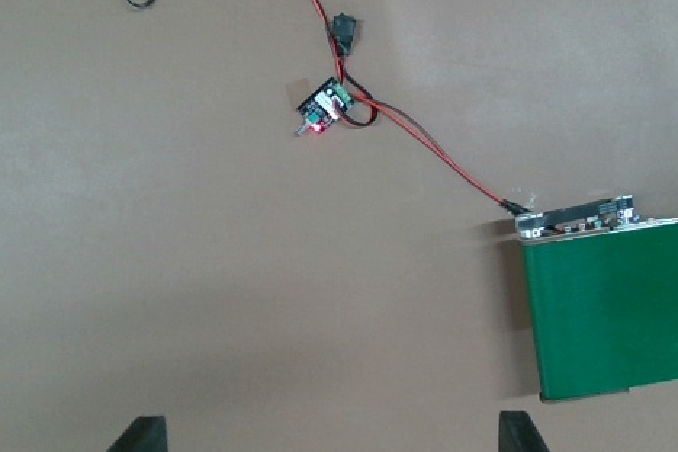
Operator: What's the lateral misalignment of the tiny circuit board seen at (330, 99) relative to the jaws? Reply in plain English.
Robot: That's 32 millimetres left.
Operator: To have my jaws aim straight at the tiny circuit board seen at (330, 99), which way in my camera view: up or down? Reply in plain English.
Robot: Direction: up.
Operator: Quick check: fingertips to the tiny circuit board seen at (330, 99), along the approach axis, how far? Reply in plain English.
Robot: Around 410 millimetres to go.
